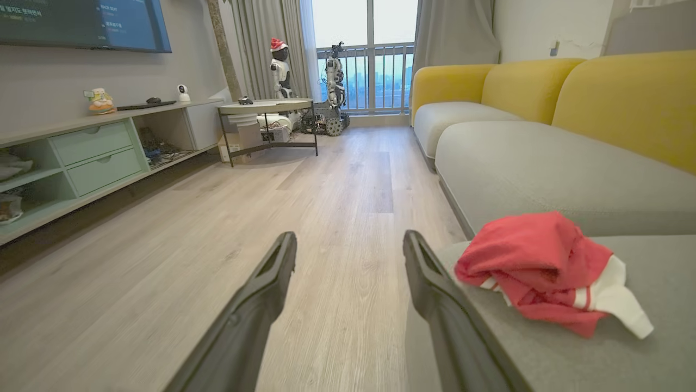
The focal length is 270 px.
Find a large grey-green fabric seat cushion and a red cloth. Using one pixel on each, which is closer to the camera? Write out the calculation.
Large grey-green fabric seat cushion: at (518, 166), depth ~ 80.4 cm
Red cloth: at (530, 249), depth ~ 30.2 cm
Compare the depths: 30.2 < 80.4
Answer: red cloth
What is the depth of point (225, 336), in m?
0.072
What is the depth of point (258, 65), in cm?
335.2
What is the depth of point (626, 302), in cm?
27.2
